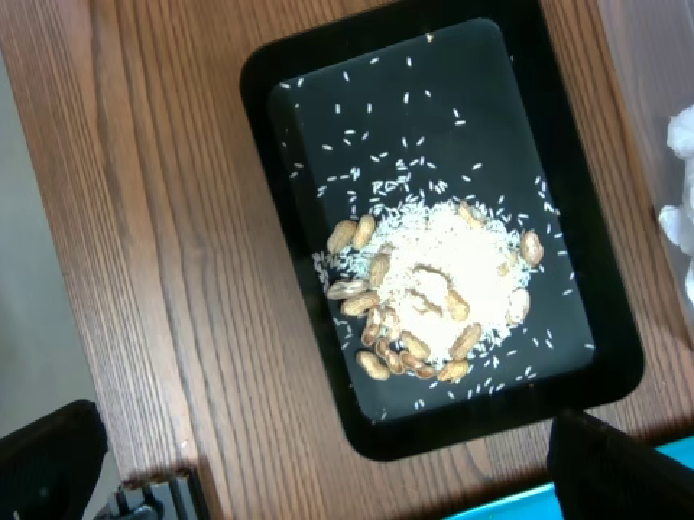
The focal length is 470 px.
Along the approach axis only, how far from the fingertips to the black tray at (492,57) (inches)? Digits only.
10.8
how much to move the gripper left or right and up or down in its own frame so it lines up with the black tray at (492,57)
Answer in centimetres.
11.1 to the right, 5.7 up
